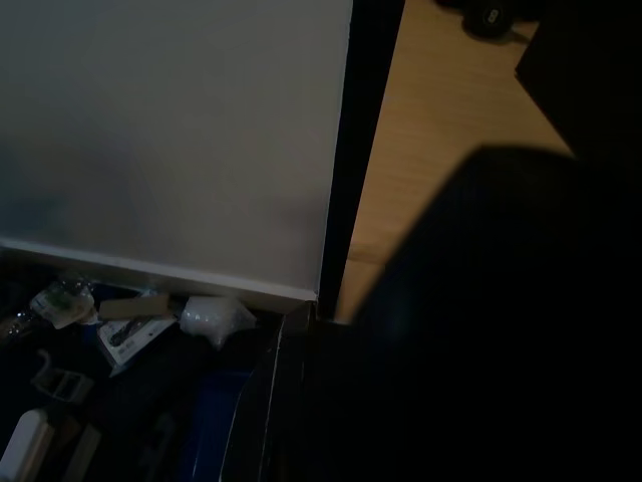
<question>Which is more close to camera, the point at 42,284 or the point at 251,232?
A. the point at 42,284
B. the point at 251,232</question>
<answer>B.</answer>
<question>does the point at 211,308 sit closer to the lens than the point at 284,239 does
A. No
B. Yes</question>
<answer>A.</answer>
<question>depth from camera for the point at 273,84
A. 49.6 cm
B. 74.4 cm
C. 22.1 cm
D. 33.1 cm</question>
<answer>D.</answer>
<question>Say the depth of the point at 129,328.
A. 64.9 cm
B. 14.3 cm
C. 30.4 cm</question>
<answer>A.</answer>
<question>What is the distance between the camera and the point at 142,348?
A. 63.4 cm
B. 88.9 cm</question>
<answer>A.</answer>
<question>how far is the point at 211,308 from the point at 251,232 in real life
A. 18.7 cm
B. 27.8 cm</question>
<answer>A.</answer>
